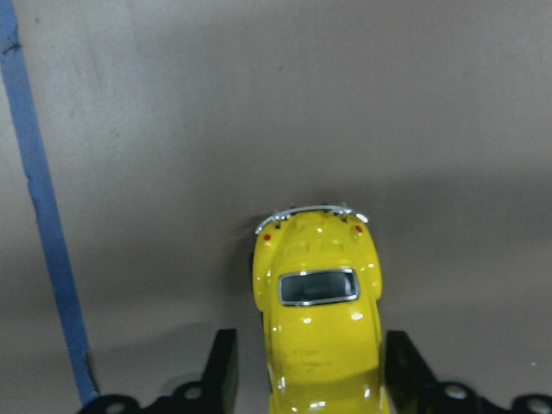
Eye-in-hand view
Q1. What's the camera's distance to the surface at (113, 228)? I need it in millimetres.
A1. 169 millimetres.

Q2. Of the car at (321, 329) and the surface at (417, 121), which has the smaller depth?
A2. The car at (321, 329).

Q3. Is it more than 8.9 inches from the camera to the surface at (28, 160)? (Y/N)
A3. N.

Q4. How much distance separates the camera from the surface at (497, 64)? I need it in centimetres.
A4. 15.3 centimetres.

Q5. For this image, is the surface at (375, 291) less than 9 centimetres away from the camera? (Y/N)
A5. N.

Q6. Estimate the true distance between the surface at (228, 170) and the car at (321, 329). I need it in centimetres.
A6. 7.2 centimetres.

